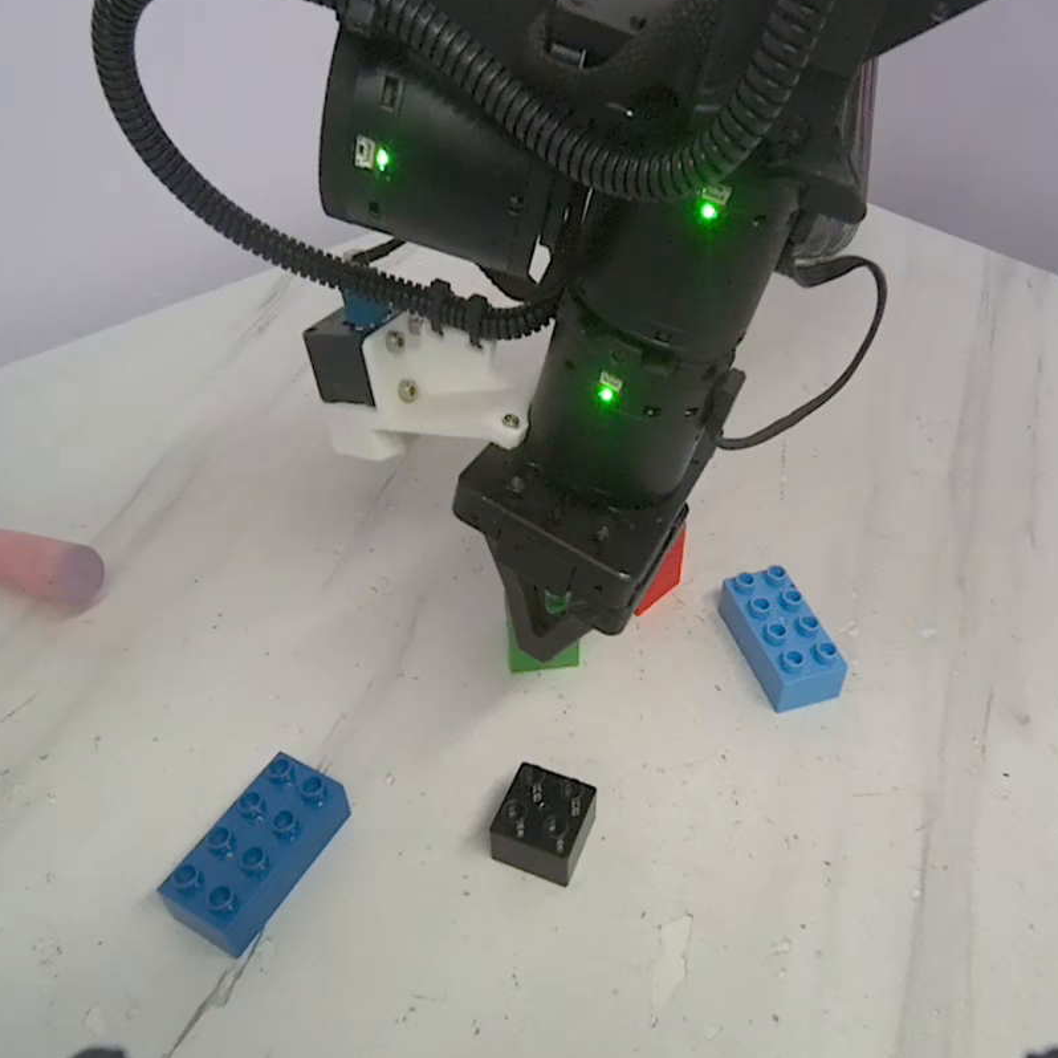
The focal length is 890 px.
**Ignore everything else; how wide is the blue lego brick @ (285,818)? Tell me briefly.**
0.035m, roughly.

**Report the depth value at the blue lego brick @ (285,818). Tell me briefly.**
0.333m.

